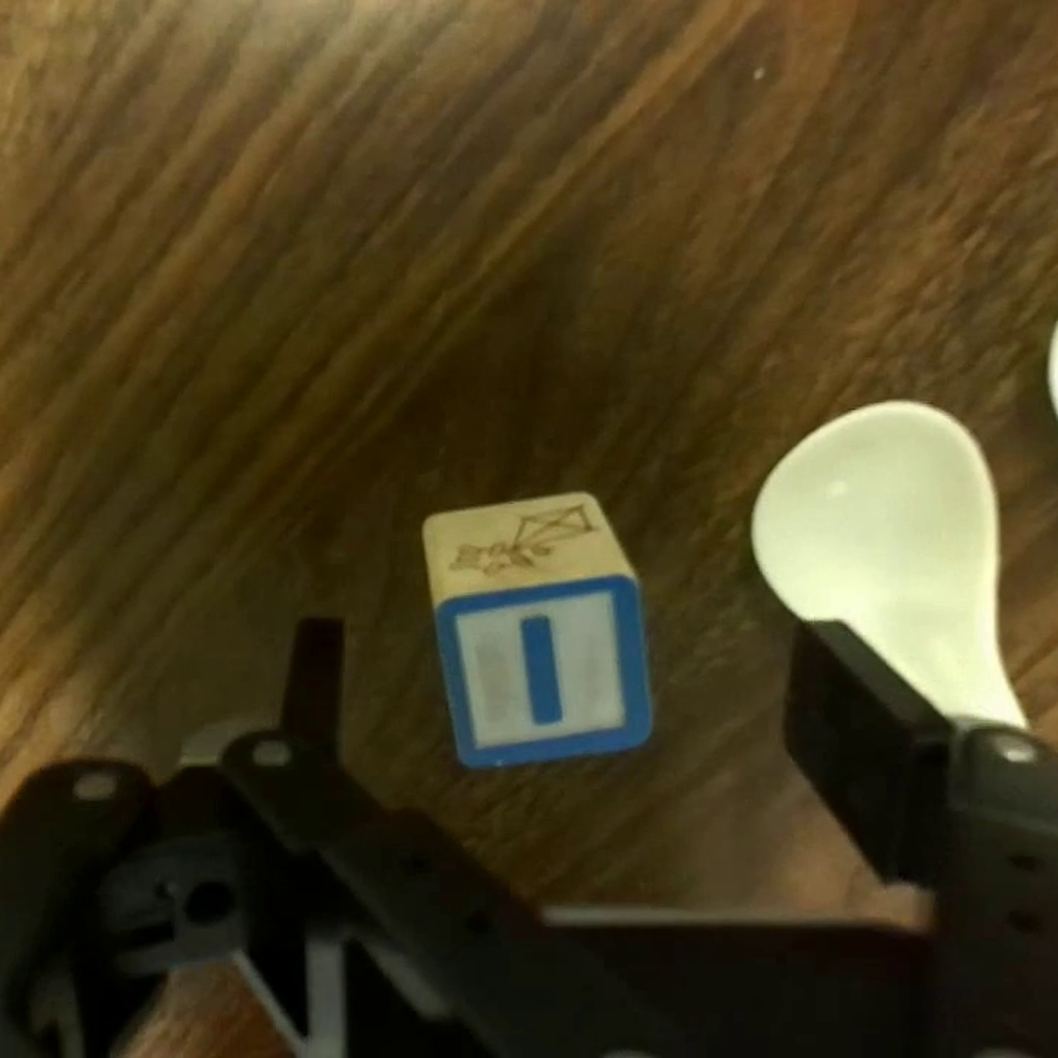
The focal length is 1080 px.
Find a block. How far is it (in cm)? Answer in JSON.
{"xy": [535, 592], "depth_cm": 15.1}
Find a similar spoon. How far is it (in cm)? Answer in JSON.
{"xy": [875, 509], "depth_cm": 17.6}
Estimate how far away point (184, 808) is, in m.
0.119
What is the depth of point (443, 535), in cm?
17.2
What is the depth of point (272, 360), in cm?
16.9
